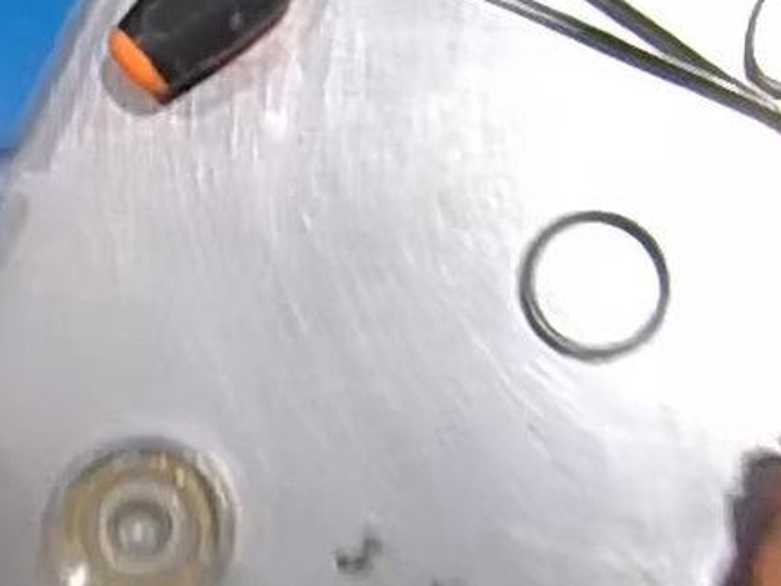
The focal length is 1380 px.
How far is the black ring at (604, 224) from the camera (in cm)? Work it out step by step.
Endpoints: (516, 288), (671, 289)
Physical size ≈ 4.3 cm
Size in pixels = √((671 − 516)² + (289 − 288)²) = 155 px
Distance = focal length × physical size / size in pixels = 1380 × 4.3 / 155 = 38.3 cm
